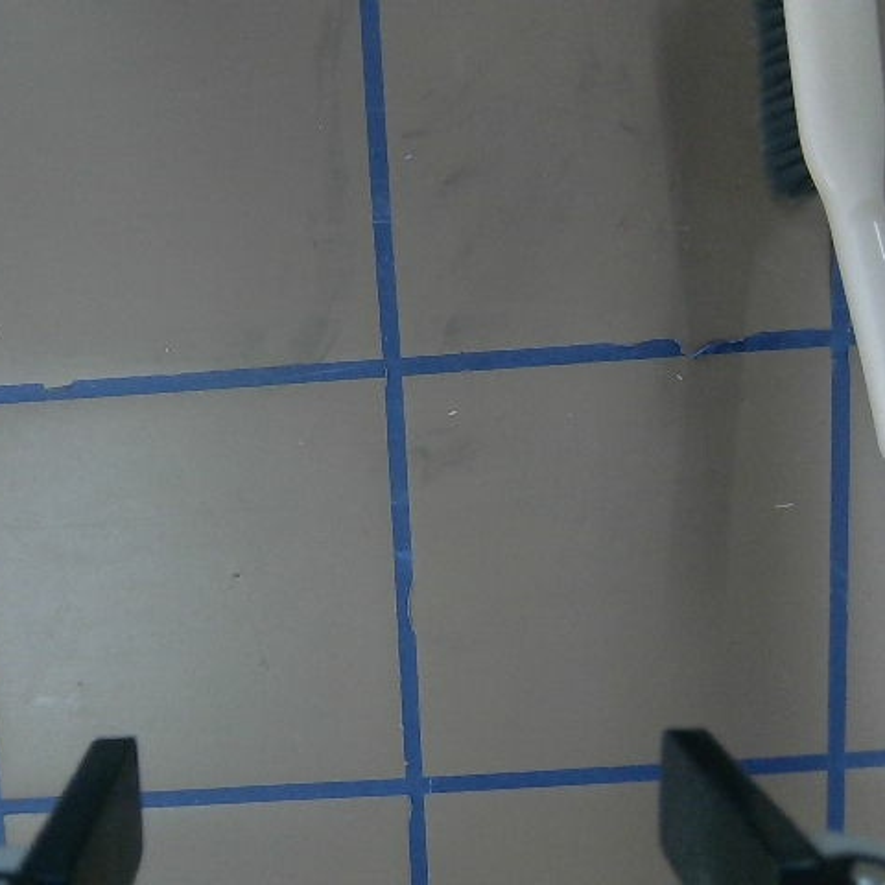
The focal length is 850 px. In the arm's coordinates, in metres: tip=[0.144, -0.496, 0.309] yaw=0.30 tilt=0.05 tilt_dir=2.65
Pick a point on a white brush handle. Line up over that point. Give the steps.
White brush handle: at (834, 41)
Spot straight below the gripper: (375, 514)
Gap right in the picture ≈ 0.208 m
Gap up in the picture ≈ 0.223 m
Picture right, in the arm's axes = (cos(yaw), sin(yaw)) = (cos(0.30), sin(0.30)) = (0.955, 0.296)
Picture up, in the arm's axes = (-sin(yaw), cos(yaw)) = (-0.296, 0.955)
Move = gap right * picture right + gap up * picture up = 0.208 * (0.955, 0.296) + 0.223 * (-0.296, 0.955) = (0.133, 0.275) m
New position = tip + move = (0.144, -0.496) + (0.133, 0.275) = (0.277, -0.221) m
Distance to move = sqrt(0.133^2 + 0.275^2) = 0.305 m
Lined up before moving (within 0.02 m)? 0.305 >= 0.02, so no
